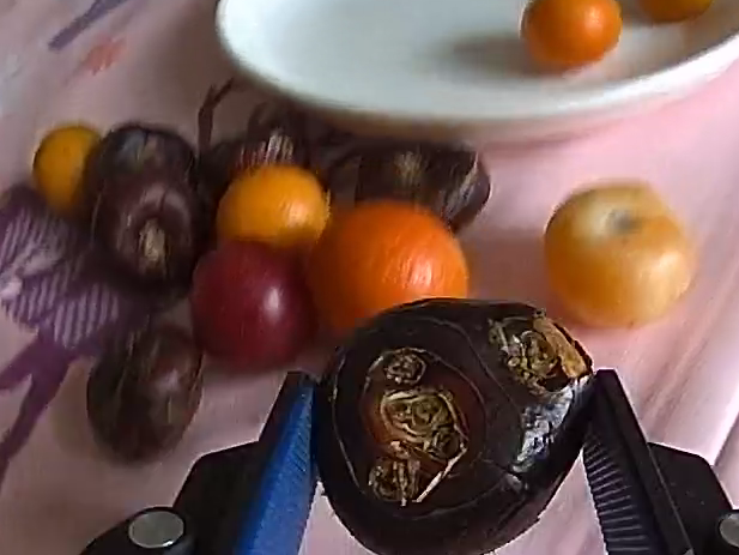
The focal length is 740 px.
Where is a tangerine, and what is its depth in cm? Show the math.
Location: (380, 255)
Edge pixels: (307, 282), (454, 236)
Size in the image = √((454 - 307)² + (282 - 236)²) = 154 px
True size ≈ 4.2 cm
Depth = focal length · true size / size in the image = 740 · 4.2 / 154 = 20.2 cm
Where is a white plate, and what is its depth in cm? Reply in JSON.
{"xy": [380, 12], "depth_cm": 35.1}
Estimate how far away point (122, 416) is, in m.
0.18
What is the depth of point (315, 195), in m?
0.23
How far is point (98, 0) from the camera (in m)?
0.44
